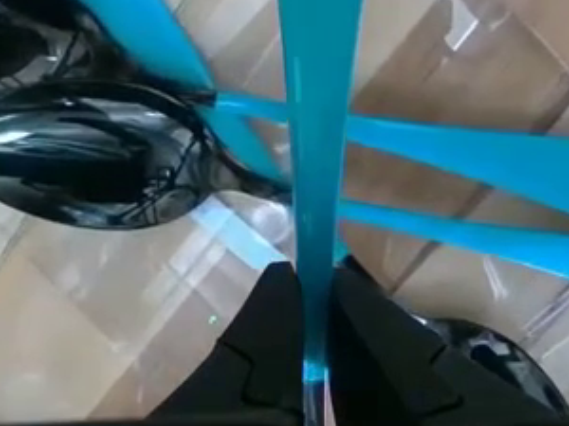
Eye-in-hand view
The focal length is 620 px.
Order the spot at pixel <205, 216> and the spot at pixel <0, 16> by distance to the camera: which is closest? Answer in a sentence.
The nearer one is the spot at pixel <0, 16>.

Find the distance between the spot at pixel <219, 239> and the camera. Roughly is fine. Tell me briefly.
18 centimetres from the camera.

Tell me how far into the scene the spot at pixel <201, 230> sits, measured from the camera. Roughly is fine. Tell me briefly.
Maybe 18 centimetres.

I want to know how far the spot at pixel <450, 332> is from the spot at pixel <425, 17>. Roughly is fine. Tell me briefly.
Just about 8 centimetres.

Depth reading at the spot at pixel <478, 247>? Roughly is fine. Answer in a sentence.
The spot at pixel <478, 247> sits about 16 centimetres away.

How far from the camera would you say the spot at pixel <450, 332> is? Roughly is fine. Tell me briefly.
Close to 17 centimetres.

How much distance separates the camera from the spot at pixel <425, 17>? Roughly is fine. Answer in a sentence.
That's 15 centimetres.

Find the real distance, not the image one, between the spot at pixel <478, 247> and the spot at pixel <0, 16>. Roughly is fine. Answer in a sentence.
I'd say 14 centimetres.

